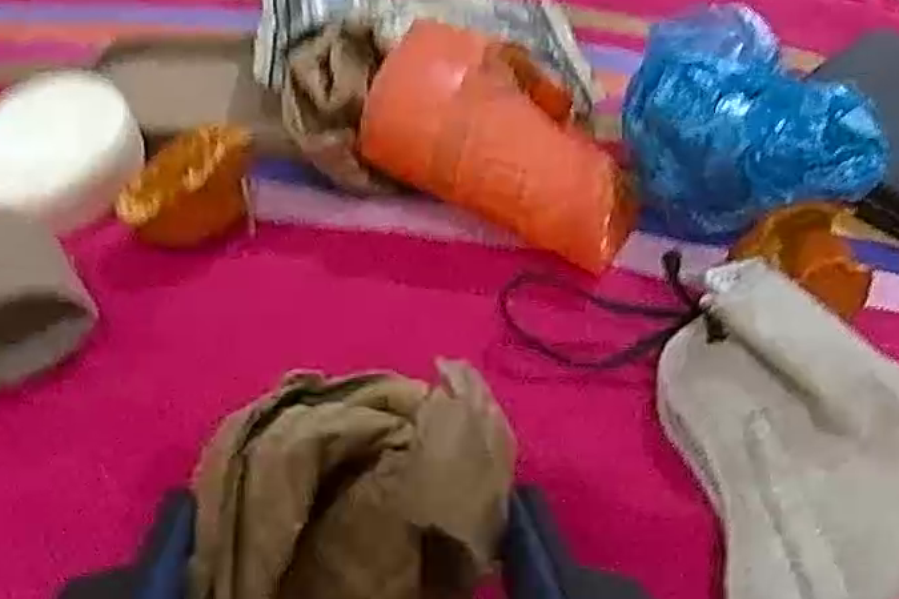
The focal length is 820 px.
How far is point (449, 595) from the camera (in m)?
0.108
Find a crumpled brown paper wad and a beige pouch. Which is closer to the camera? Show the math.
Crumpled brown paper wad: pixel (360, 509), depth ≈ 10.5 cm
Beige pouch: pixel (833, 442), depth ≈ 13.5 cm
Depths: 10.5 < 13.5
Closer: crumpled brown paper wad
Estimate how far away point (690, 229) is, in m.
0.216
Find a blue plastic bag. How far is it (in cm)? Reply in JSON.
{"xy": [739, 123], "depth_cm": 19.7}
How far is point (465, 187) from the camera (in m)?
0.204
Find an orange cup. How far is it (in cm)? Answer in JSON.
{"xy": [493, 149], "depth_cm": 20.2}
